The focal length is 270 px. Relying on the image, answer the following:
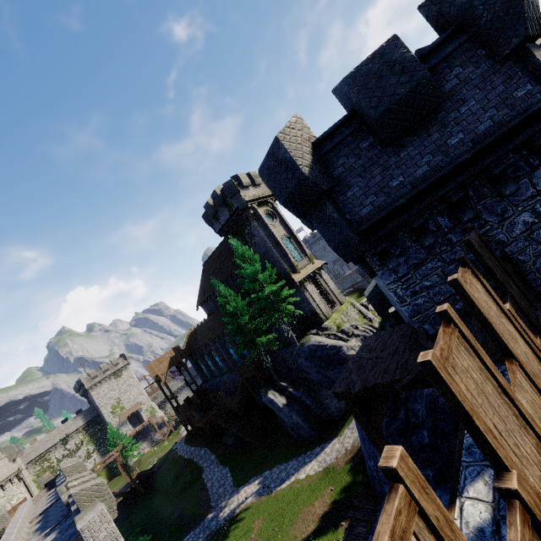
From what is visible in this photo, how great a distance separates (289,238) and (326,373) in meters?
16.5

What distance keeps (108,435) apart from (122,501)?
10466mm

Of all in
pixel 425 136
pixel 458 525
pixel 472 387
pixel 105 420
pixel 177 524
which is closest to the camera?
pixel 472 387

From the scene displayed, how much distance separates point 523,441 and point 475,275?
2.43 m

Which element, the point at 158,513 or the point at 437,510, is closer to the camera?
the point at 437,510

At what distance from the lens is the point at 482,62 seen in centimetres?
591

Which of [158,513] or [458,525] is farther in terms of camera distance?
[158,513]

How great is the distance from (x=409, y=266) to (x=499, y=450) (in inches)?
209

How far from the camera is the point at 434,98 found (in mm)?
5891

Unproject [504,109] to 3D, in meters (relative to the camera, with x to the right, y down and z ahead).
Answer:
(5.08, -3.50, 5.88)

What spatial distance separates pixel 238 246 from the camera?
27500 millimetres

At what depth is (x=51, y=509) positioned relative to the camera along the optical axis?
2292 centimetres

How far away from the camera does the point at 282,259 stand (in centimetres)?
3209

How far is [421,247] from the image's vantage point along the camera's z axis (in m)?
6.91

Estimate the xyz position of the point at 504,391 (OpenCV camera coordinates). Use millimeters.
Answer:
(2535, 1316, 2934)

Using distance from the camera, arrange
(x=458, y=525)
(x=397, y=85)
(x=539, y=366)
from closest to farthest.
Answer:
1. (x=458, y=525)
2. (x=539, y=366)
3. (x=397, y=85)

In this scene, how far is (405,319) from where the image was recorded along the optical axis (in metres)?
9.50

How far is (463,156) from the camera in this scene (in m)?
6.08

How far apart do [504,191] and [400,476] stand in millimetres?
7272

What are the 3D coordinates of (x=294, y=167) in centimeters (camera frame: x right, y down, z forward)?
(59, -250, 659)

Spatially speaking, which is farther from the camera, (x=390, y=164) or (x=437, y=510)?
(x=390, y=164)

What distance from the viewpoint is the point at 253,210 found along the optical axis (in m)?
32.9

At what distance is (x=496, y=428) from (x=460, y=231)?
5.49 m
